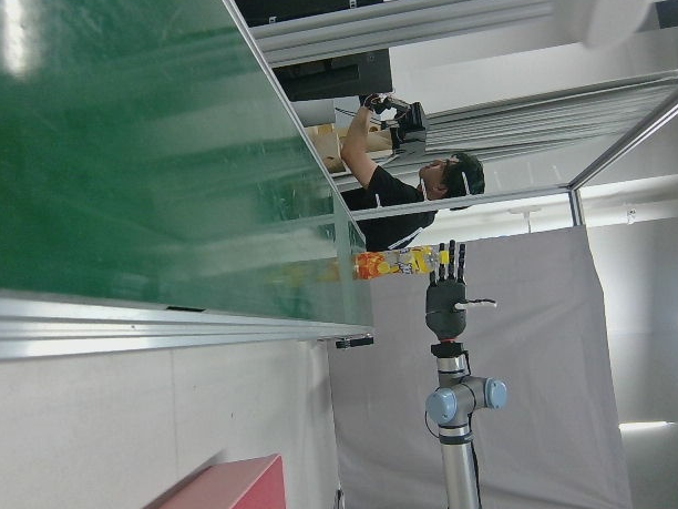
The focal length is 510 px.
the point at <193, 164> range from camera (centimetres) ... 29.9
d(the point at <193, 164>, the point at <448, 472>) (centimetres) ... 118.7
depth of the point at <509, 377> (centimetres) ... 171.8
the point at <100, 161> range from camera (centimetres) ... 20.3
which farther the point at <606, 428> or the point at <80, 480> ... point at <606, 428>
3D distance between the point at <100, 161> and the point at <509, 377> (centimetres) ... 171.4
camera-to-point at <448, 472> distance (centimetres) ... 126.5
